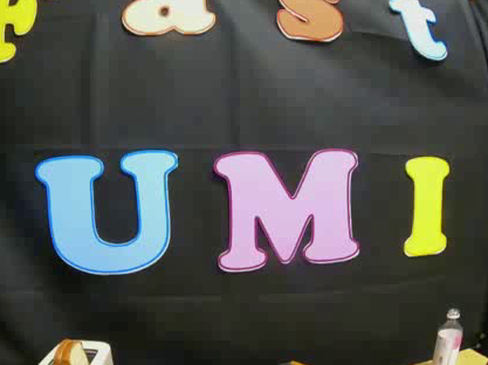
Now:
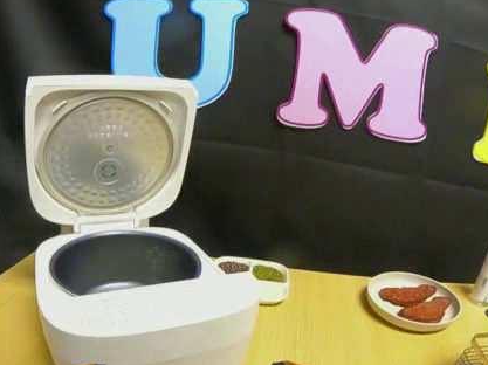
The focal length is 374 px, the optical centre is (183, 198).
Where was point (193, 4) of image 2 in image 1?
[124, 162]
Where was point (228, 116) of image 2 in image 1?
[172, 272]
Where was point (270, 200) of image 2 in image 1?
[227, 340]
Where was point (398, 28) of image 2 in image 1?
[320, 155]
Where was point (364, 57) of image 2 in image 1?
[292, 192]
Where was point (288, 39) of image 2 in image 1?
[219, 188]
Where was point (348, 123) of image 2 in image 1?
[286, 258]
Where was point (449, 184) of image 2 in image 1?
[388, 284]
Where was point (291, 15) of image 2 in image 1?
[219, 162]
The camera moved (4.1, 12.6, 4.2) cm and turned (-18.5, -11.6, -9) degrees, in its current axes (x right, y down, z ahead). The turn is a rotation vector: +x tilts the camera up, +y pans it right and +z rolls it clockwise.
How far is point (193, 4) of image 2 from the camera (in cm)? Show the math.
In image 1: (124, 162)
Lens distortion: too large to triangulate
Estimated depth ≈ 74.2 cm
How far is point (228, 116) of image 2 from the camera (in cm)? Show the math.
In image 1: (172, 272)
Lens distortion: too large to triangulate
Estimated depth ≈ 80.4 cm
